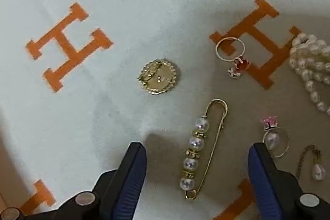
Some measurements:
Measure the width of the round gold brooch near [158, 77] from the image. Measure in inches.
0.8 inches or so.
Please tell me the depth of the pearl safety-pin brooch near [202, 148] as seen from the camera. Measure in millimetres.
It's about 132 millimetres away.
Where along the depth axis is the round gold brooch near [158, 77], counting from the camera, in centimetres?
Roughly 13.8 centimetres.
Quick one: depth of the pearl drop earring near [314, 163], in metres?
The pearl drop earring near [314, 163] sits about 0.130 metres away.
